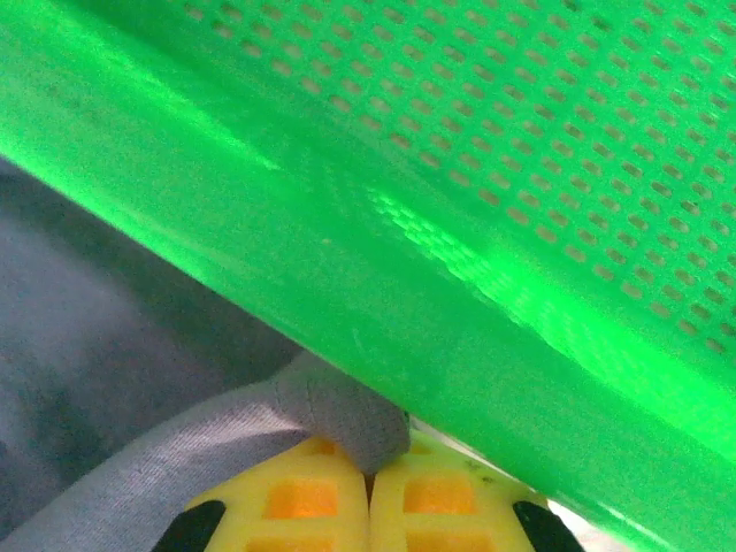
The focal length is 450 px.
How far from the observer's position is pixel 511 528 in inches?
2.24

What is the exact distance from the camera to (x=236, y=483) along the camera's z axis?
6.8 cm

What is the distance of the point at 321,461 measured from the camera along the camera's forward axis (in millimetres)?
75

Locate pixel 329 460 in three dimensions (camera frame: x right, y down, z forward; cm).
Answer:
(-0.6, 3.0, 7.5)

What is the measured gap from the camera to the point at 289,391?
0.256 feet

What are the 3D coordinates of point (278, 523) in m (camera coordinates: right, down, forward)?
(-0.012, 0.032, 0.059)

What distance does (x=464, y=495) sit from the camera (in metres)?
0.07

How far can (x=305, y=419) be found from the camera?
3.05 inches

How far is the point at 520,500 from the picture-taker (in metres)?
0.06

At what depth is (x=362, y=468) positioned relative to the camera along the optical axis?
72mm

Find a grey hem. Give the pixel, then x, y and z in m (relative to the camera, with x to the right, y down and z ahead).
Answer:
(346,414), at (-0.004, 0.022, 0.076)

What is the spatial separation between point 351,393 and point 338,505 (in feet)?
0.06

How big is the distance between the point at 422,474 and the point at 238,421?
34 mm

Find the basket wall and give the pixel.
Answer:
(459,288)

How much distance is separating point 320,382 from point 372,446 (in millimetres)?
14
